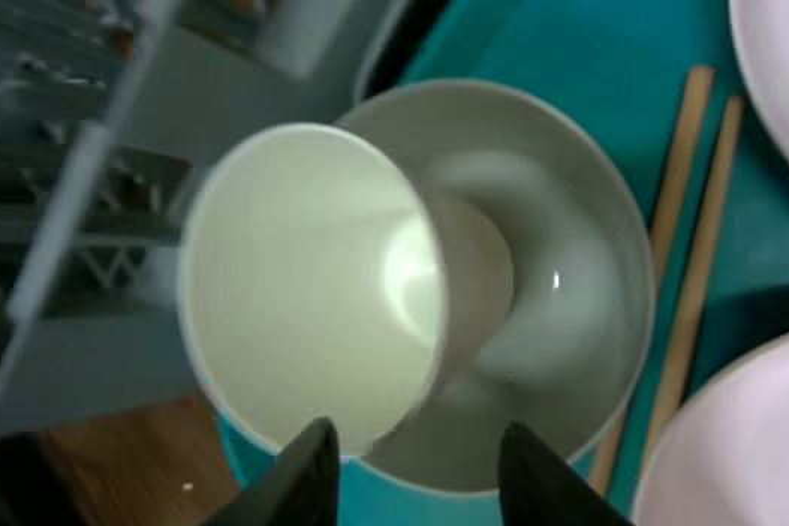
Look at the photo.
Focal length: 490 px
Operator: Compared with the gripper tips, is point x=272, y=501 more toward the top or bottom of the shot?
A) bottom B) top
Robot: A
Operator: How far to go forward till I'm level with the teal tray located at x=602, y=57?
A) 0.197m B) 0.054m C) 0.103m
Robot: C
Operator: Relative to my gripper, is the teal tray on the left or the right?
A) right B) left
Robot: A
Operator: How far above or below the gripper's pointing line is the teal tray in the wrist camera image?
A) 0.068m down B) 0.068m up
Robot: B
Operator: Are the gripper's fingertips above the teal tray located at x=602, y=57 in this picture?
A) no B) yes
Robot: A
